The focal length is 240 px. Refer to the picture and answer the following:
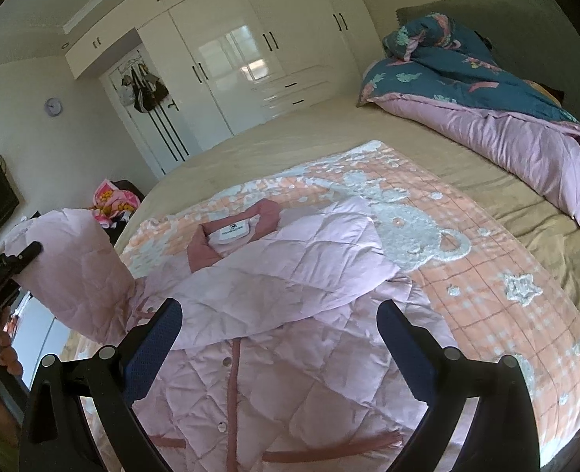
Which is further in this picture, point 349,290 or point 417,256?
point 417,256

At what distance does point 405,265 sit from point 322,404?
8.97 inches

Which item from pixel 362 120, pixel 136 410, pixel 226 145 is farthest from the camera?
pixel 226 145

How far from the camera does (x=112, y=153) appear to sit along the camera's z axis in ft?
7.370

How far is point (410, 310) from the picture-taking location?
25.1cm

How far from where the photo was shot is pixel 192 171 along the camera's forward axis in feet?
4.168

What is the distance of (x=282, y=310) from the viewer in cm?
31.0

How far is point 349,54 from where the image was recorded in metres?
2.019

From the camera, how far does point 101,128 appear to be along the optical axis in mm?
2063

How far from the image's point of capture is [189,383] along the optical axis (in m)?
0.280

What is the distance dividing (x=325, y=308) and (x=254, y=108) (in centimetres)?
252.5

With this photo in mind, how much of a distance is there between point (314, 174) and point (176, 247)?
44.7 cm

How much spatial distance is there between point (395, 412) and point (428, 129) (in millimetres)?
827

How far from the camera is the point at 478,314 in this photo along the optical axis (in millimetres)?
225

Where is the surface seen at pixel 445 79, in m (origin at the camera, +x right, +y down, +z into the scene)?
(0.599, -0.587, 0.627)

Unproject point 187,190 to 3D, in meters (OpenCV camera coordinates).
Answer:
(-0.468, -0.207, 1.021)

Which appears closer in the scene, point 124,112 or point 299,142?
point 299,142

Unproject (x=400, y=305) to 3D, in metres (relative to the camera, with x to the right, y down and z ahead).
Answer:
(0.134, 0.083, 0.262)

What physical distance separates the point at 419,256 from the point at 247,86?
250.3 cm

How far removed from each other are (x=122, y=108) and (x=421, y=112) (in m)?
3.514

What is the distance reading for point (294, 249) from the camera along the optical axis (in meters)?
0.380

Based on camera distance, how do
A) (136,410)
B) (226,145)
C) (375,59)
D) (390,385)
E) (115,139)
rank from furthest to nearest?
(115,139) → (375,59) → (226,145) → (136,410) → (390,385)

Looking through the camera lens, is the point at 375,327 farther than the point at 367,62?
No
